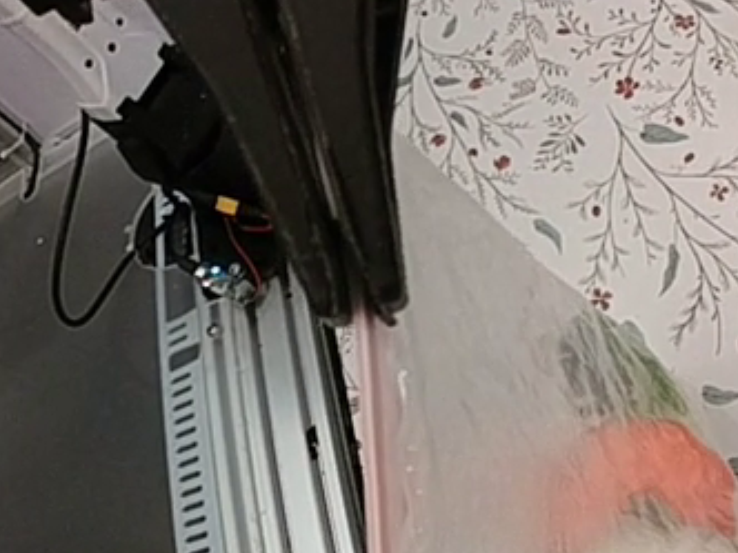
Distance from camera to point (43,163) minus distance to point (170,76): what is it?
approx. 29.0 cm
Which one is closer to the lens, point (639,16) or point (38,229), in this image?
point (639,16)
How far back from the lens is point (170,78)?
approx. 48.4 cm
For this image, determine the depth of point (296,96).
approx. 10.0 cm
